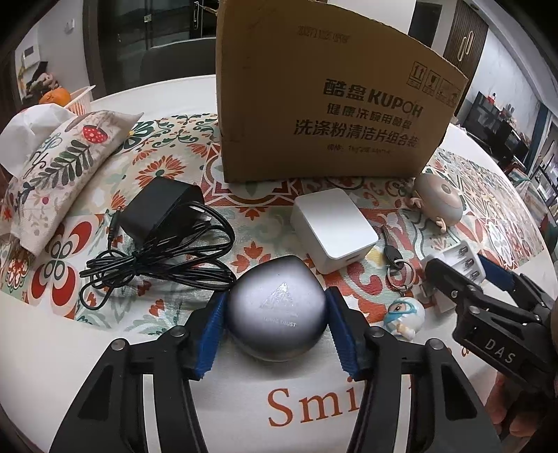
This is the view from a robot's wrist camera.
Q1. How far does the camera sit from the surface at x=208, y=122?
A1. Estimated at 24.5 centimetres.

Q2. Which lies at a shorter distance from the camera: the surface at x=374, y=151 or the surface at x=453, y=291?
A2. Closer: the surface at x=453, y=291

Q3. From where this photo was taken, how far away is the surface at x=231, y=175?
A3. Roughly 16.3 centimetres.

